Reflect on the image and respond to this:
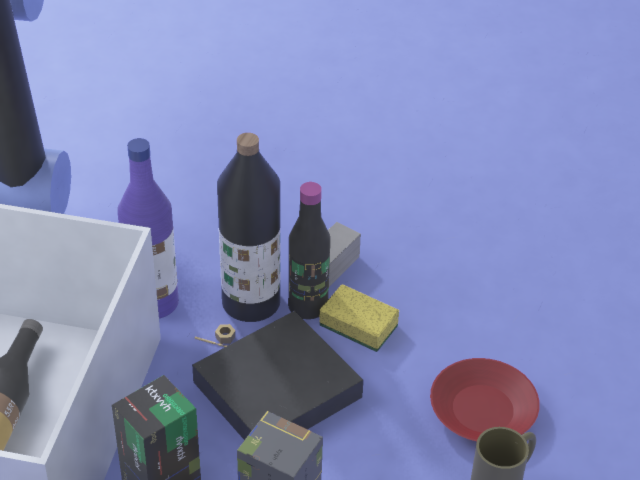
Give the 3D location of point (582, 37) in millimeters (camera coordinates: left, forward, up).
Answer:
(-500, 2479, 386)

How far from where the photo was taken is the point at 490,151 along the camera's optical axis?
2.224 metres

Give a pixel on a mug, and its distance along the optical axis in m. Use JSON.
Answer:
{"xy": [503, 454], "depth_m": 1.693}

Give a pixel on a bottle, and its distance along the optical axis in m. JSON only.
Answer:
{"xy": [309, 256], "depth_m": 1.841}

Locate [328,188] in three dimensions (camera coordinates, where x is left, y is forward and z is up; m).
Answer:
(-0.014, 2.145, 0.085)

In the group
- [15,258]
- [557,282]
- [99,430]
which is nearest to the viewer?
[99,430]

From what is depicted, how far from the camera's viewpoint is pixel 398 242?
2.055m

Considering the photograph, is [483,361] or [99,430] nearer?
[99,430]

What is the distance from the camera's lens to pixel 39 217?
1.764m

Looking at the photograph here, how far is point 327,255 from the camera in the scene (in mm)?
1861

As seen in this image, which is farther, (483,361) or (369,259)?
(369,259)

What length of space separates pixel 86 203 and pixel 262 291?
39.2 centimetres

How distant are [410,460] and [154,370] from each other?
0.388 metres

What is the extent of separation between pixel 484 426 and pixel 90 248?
0.593 metres

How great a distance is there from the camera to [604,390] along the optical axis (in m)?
1.843

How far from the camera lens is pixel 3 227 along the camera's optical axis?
1.792 meters

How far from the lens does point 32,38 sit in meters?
2.437

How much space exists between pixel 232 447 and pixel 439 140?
73.9cm

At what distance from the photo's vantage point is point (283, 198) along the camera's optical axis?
2125 mm
